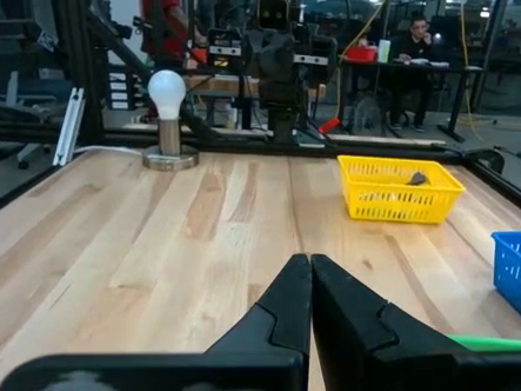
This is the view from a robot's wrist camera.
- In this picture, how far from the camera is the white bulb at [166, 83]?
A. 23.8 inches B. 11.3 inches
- A. 23.8 inches
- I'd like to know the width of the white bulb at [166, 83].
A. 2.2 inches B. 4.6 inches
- A. 2.2 inches
